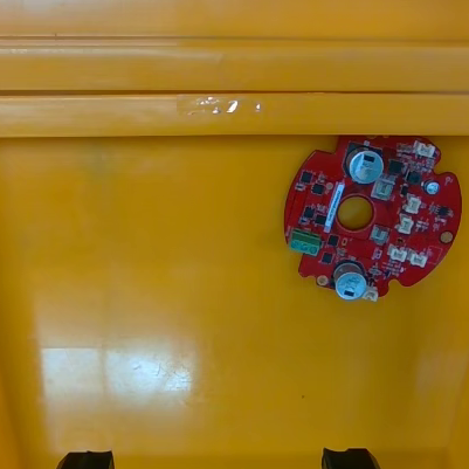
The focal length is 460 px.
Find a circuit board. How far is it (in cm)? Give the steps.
Location: (371, 216)
Edge pixels: (284, 218), (460, 218)
Span in pixels = 460 - 284 = 176 px
Real span ≈ 9.2 cm
Depth = focal length * real span / span in pixels = 460 * 9.2 / 176 = 24.0 cm
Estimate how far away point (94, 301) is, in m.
0.27
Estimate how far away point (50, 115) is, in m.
0.17
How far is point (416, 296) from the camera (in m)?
0.28
